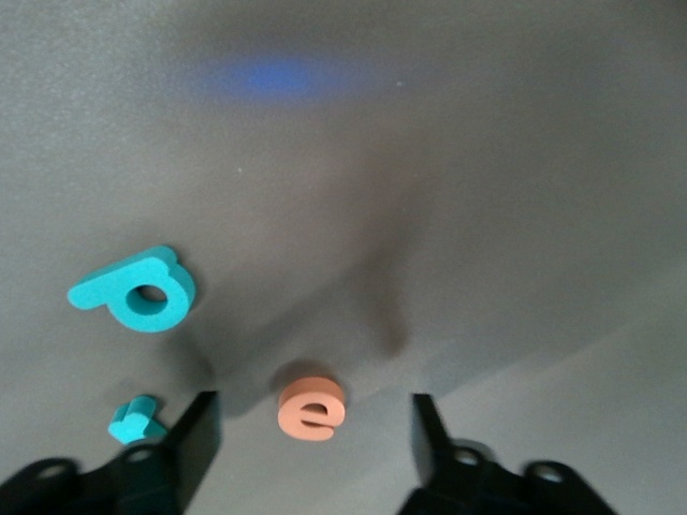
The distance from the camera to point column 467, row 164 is 12.5 centimetres.
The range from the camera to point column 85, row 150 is 11.1 centimetres.
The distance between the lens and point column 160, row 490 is 9.2 centimetres.
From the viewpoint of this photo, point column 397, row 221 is 13.1 centimetres away.
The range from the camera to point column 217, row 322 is 14.0 centimetres.
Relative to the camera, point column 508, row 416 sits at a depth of 18.0 centimetres.
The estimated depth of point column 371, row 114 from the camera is 11.5 centimetres.
